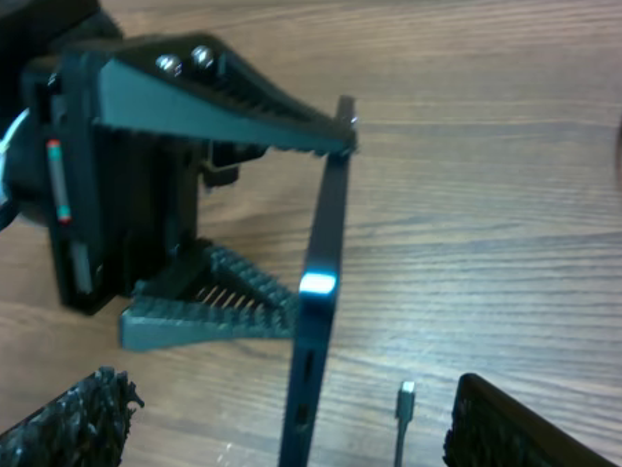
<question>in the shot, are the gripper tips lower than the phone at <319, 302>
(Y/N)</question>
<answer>Y</answer>
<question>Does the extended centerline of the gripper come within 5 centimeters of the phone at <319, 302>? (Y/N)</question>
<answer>Y</answer>
